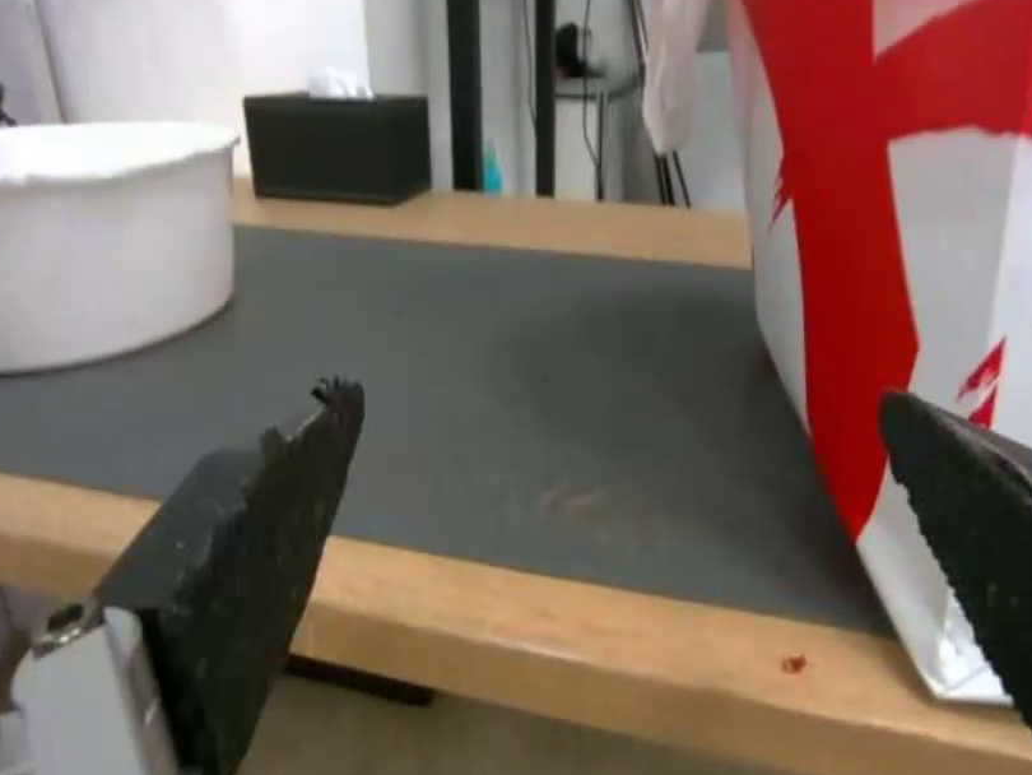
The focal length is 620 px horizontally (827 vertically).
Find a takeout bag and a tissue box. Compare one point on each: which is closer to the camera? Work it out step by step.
Takeout bag: pixel (960, 114), depth ≈ 18.0 cm
Tissue box: pixel (330, 149), depth ≈ 77.8 cm
Depths: 18.0 < 77.8
Answer: takeout bag
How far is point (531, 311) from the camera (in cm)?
48.7
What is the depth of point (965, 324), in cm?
19.1
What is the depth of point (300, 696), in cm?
122.3
